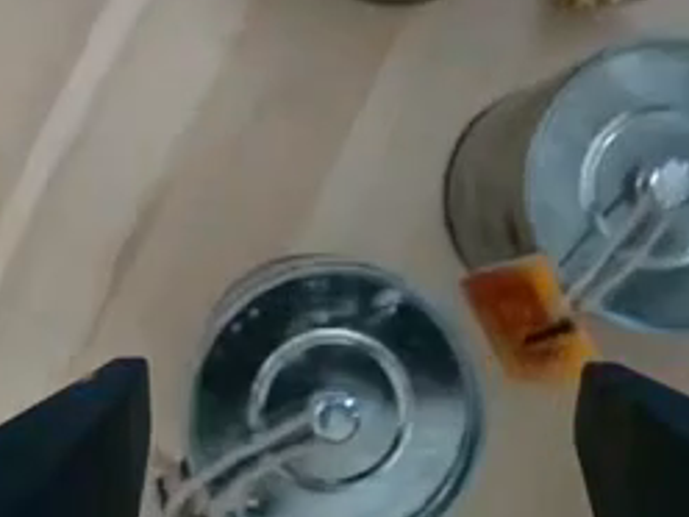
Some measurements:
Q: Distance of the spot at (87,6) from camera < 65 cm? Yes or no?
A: yes
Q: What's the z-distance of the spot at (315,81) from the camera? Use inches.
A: About 12.1 in.
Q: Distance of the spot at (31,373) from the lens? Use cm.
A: Estimated at 29.9 cm.
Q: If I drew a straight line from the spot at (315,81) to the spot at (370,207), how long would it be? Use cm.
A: Roughly 4.7 cm in a straight line.
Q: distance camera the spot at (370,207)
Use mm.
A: Roughly 310 mm from the viewpoint.
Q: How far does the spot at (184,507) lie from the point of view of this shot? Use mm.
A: About 220 mm from the camera.
